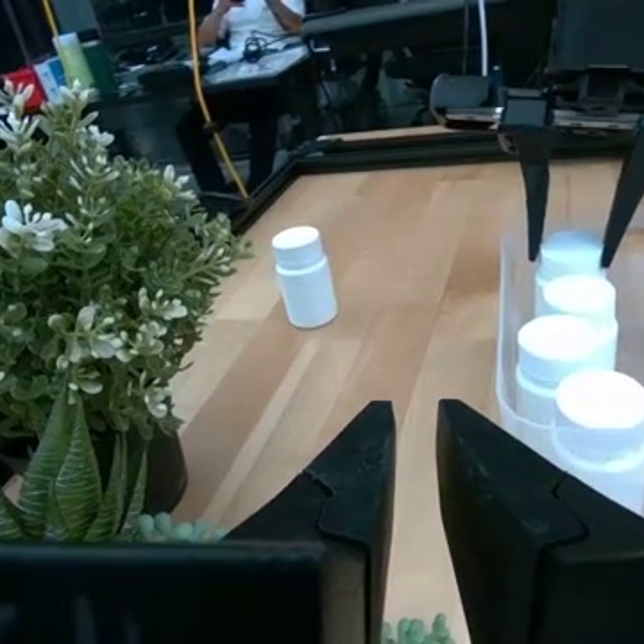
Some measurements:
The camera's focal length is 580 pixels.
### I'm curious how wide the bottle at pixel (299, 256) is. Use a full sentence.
The width of the bottle at pixel (299, 256) is 3.8cm.

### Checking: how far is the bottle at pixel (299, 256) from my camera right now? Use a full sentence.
In this image, the depth of the bottle at pixel (299, 256) is roughly 43.3cm.

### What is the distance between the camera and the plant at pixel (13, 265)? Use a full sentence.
The plant at pixel (13, 265) appears at a camera distance of 21.0cm.

